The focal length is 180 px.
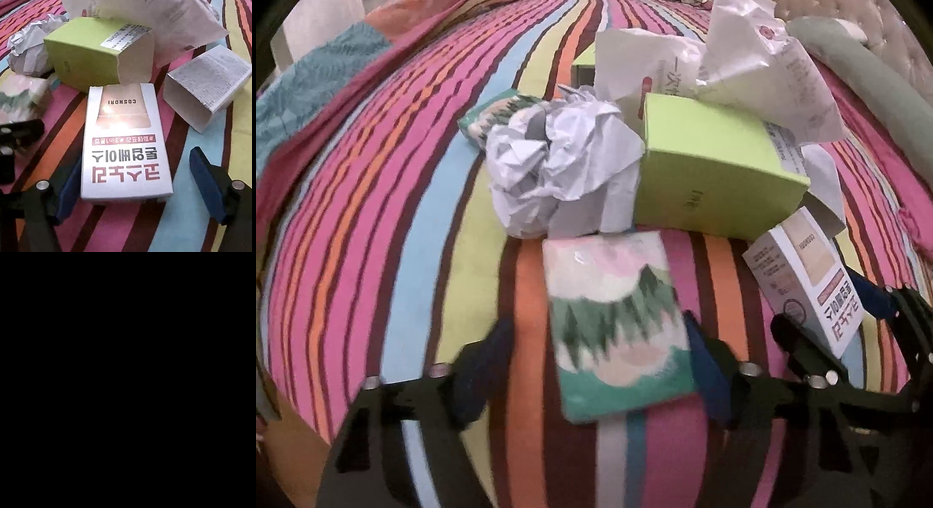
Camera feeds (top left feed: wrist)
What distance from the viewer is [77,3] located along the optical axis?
0.153 metres

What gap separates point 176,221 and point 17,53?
0.197 meters

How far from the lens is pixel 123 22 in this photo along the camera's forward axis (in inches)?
5.10

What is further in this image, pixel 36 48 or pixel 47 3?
pixel 47 3

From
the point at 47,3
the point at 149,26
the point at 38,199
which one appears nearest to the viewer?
the point at 38,199

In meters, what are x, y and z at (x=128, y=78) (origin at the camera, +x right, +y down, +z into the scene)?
(0.002, -0.036, 0.133)

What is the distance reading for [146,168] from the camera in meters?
0.092

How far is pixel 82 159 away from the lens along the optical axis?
0.099 meters

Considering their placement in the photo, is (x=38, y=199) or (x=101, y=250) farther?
(x=101, y=250)

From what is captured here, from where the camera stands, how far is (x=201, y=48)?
20.0 centimetres

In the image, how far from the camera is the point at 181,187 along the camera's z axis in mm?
113

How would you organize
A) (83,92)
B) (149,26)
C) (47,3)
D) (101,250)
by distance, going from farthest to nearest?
(47,3)
(83,92)
(149,26)
(101,250)

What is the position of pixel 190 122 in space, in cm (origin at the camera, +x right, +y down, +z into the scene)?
(5.2, -0.2, 13.7)

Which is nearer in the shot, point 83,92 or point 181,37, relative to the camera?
point 181,37

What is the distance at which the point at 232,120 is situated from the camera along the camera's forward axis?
139 millimetres

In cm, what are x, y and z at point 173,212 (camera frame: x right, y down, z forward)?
(2.9, 5.8, 10.3)

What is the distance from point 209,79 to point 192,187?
0.083 m

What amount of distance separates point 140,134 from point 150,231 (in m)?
0.063

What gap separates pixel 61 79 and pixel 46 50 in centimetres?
3.5

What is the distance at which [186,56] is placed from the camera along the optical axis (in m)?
0.190

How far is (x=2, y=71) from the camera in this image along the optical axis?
197 millimetres

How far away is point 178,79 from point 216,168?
0.072 metres

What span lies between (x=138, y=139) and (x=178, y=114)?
0.061 meters
